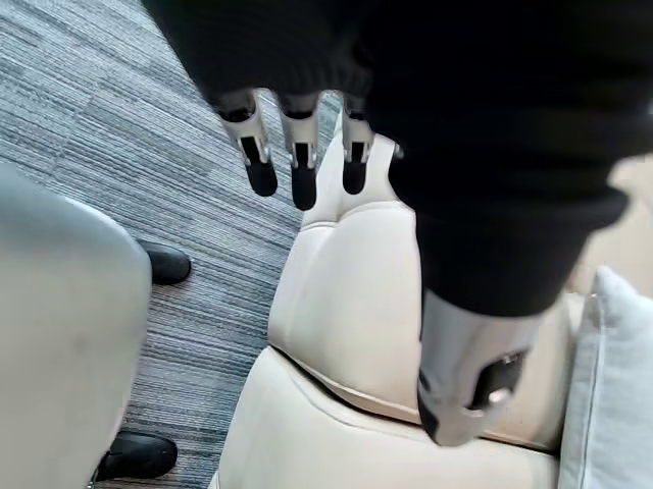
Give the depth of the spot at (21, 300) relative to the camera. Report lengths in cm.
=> 15.5
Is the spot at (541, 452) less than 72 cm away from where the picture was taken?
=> yes
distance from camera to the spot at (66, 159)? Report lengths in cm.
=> 47.8
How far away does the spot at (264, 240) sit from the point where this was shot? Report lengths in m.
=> 0.606
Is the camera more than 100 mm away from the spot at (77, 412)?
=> yes
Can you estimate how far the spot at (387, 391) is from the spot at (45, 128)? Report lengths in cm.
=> 61.2
